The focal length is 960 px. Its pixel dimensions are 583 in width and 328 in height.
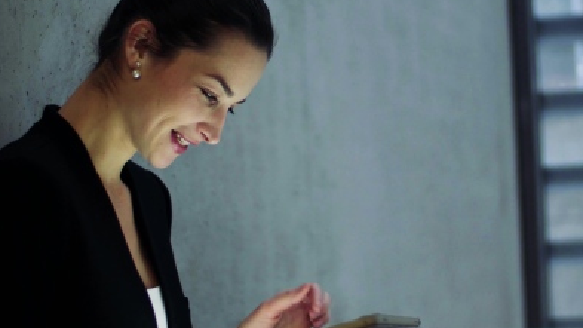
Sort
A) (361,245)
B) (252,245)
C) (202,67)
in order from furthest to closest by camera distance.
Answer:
1. (361,245)
2. (252,245)
3. (202,67)

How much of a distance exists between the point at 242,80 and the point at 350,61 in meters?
1.34

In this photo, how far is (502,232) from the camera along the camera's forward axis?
12.7ft

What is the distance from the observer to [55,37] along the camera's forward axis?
1.57 meters

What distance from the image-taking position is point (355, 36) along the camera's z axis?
2.77 metres

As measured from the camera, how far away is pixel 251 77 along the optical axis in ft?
4.68

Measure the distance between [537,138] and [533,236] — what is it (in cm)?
43

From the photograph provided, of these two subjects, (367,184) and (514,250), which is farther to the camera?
(514,250)

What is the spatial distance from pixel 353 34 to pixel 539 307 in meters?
1.86

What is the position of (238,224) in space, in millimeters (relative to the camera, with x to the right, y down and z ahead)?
(-118, 135, 2142)

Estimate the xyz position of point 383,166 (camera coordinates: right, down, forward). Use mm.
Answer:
(277, 9, 2887)

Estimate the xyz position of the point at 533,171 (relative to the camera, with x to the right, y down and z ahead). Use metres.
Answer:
(1.04, 0.03, 4.13)

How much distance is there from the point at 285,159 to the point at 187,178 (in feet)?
1.38

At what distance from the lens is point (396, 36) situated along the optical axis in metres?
3.08

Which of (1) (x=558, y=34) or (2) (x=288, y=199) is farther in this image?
(1) (x=558, y=34)

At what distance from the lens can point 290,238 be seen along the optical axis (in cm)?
235

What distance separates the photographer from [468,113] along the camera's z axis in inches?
144

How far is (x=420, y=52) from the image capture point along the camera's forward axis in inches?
129

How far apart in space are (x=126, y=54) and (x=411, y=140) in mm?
1871

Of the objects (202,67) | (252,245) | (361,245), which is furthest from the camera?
(361,245)

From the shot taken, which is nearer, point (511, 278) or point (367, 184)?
point (367, 184)

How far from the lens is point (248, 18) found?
4.59 ft

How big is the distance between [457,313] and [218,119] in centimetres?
217
